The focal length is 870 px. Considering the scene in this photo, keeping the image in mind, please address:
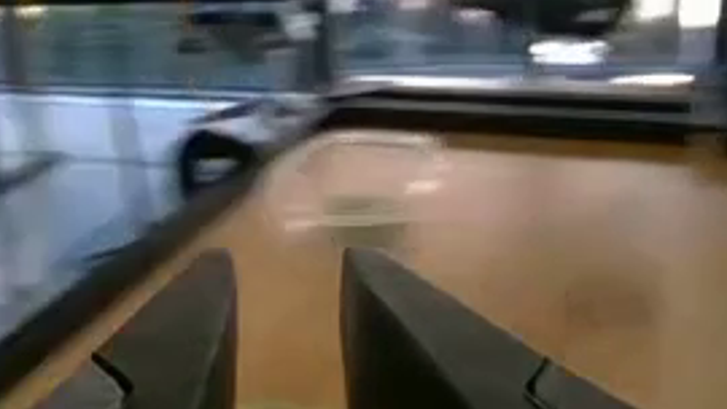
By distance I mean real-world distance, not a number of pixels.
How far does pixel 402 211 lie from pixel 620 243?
13.2cm

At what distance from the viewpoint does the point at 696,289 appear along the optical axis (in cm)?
52.7

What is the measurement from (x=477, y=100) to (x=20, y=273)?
1831 mm

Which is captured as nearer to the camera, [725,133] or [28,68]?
[725,133]

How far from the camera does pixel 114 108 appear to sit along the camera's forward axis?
3558mm

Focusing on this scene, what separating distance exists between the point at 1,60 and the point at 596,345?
360.8cm

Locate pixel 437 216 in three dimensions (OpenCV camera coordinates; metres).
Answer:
(0.047, 0.007, 0.628)

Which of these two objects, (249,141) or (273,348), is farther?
(249,141)

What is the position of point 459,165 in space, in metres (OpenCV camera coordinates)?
(0.072, -0.032, 0.724)

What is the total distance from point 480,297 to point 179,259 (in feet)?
0.633

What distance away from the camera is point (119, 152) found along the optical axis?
10.447ft

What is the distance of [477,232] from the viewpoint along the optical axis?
602mm

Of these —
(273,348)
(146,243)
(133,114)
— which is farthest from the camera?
(133,114)

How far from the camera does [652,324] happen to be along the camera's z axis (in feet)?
1.612

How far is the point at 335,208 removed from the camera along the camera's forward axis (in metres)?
0.570

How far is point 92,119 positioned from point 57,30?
1.378ft

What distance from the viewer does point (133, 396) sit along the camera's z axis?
0.066 meters

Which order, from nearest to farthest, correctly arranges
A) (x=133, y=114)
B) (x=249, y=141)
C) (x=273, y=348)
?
(x=273, y=348) → (x=249, y=141) → (x=133, y=114)

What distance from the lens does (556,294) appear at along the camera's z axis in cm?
52.3

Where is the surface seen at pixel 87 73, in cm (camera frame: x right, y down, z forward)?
(-116.7, -55.1, 352.8)

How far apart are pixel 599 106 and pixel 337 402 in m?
0.454

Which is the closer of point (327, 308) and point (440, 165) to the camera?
point (327, 308)

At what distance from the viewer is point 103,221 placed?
103.52 inches
